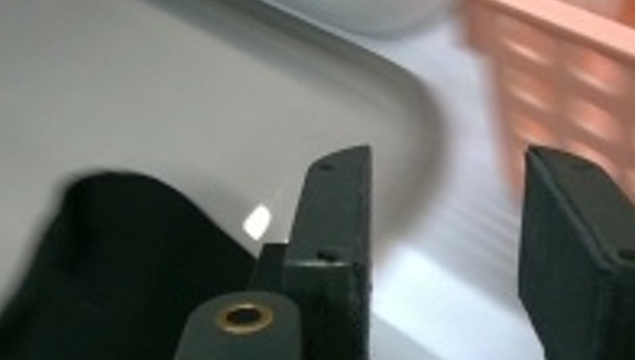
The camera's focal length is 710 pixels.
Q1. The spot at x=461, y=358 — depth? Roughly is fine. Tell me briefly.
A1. Somewhere near 7 in.

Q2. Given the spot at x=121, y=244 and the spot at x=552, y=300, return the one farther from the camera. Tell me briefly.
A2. It would be the spot at x=121, y=244.

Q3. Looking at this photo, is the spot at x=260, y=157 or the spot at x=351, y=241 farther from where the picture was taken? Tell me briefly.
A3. The farther one is the spot at x=260, y=157.

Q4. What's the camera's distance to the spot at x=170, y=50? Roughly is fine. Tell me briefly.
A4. Depth: 10 in.

